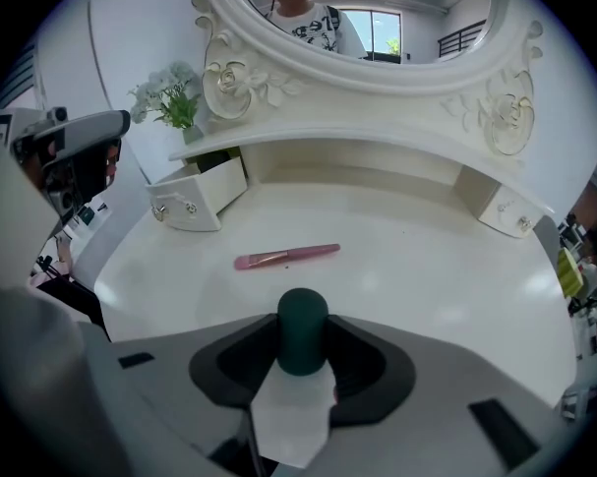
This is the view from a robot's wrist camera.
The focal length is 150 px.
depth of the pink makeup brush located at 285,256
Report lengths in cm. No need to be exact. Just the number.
14
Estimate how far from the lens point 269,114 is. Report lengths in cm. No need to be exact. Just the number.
23
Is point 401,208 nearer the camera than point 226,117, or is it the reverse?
point 401,208
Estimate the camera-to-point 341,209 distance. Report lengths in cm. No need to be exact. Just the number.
19
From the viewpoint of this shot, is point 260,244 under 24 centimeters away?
yes
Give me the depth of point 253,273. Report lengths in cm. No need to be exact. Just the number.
14
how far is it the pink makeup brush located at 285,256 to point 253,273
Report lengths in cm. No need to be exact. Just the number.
4
